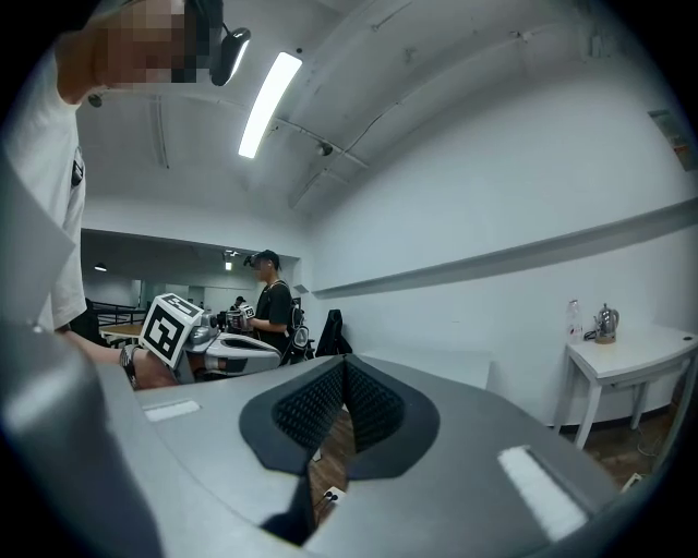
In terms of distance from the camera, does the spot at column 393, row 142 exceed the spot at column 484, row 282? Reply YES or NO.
YES.

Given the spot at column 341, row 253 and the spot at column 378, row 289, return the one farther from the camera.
spot at column 341, row 253

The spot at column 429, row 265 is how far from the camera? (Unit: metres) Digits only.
1.17

